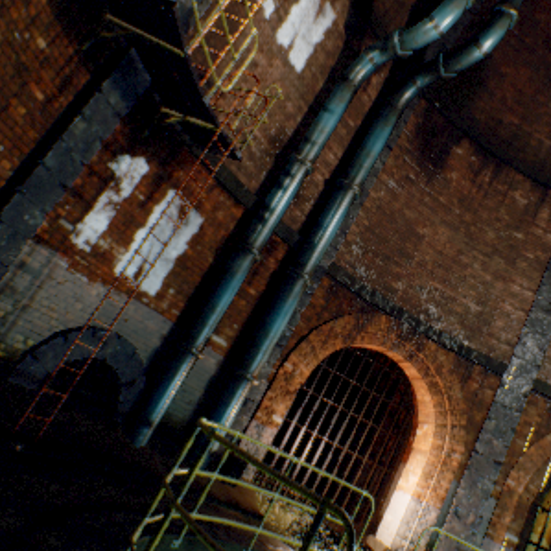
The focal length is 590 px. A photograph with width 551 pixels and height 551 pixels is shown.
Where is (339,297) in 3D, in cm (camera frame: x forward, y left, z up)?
(1268, -145, -46)

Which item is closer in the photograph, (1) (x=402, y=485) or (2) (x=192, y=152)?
(2) (x=192, y=152)

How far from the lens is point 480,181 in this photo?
1396 cm

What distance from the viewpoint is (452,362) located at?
42.7 ft

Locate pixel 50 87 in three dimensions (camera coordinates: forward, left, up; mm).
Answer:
(7393, 2489, 2181)

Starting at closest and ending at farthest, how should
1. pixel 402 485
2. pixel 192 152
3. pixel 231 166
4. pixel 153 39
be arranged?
pixel 153 39 → pixel 192 152 → pixel 231 166 → pixel 402 485

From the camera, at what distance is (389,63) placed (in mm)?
13043

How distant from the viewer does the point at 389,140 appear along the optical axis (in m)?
13.0

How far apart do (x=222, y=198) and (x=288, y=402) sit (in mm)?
4359

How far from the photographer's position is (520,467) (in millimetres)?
11987

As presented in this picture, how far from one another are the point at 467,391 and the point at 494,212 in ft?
14.6

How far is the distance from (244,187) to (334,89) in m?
2.82

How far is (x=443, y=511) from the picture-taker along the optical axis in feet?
40.0

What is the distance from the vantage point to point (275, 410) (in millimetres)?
11969

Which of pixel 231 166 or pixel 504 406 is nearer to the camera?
pixel 231 166

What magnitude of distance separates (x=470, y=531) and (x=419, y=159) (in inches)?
326

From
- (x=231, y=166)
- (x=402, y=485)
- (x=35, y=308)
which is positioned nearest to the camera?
(x=35, y=308)

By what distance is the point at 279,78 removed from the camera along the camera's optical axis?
438 inches

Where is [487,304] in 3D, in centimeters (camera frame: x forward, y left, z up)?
(1331, -504, -70)

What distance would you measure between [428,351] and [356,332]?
1715mm

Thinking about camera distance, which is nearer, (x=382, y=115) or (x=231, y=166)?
(x=231, y=166)

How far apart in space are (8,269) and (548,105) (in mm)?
12885

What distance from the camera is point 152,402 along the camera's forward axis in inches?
405
